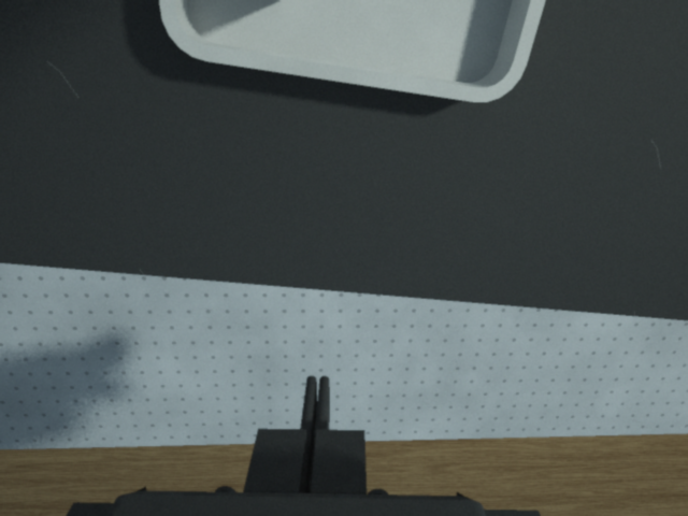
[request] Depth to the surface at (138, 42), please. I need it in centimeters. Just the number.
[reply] 21.0
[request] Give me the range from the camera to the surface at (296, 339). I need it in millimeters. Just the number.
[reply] 288
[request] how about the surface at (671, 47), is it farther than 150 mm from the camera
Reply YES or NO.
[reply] YES
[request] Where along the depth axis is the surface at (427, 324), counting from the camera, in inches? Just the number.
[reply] 11.4
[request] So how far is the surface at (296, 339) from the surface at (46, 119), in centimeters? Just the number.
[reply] 17.3
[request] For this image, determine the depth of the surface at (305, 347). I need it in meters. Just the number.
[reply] 0.291
